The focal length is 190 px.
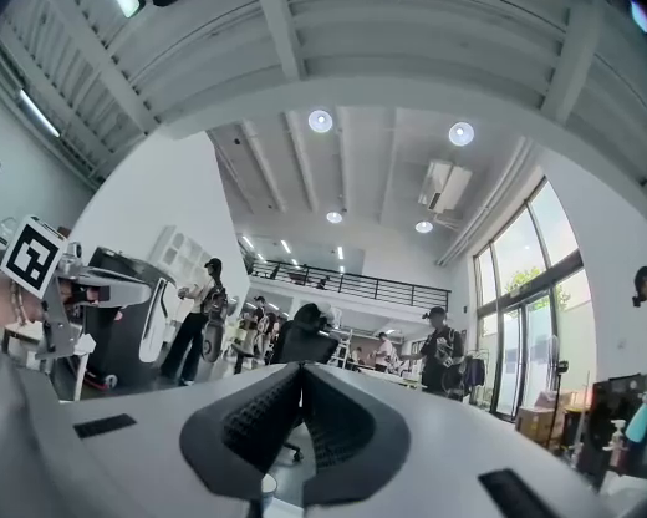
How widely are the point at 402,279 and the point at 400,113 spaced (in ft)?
17.182

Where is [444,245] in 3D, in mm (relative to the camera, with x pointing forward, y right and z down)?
(6903, 4838, -553)

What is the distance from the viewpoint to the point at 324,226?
763.4 centimetres

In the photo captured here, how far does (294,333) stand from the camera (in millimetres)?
1049

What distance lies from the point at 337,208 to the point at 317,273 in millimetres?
2746

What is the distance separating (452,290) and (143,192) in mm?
8424

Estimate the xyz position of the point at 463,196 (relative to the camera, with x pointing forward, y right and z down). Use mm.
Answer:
(4836, 4158, -1874)

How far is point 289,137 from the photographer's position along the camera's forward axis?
5.049 meters

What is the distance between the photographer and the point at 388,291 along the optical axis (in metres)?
6.574

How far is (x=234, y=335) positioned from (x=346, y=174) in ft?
18.950

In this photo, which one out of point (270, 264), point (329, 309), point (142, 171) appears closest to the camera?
point (329, 309)

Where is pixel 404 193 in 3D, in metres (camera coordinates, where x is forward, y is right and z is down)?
(5.980, 2.752, -2.194)

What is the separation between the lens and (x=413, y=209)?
253.12 inches

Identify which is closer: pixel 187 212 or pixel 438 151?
pixel 187 212

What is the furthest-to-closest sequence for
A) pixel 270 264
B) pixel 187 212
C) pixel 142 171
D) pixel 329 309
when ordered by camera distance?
pixel 270 264
pixel 187 212
pixel 142 171
pixel 329 309

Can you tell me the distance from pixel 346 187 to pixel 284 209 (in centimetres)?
291.7

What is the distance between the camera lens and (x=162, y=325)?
1345 mm

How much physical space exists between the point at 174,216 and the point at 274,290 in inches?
186.48

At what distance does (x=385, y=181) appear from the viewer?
19.165ft

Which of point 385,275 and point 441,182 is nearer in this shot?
point 441,182

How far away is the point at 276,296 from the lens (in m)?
6.777

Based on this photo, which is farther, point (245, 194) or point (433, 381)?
point (245, 194)

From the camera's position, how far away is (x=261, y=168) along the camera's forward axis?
5876 millimetres
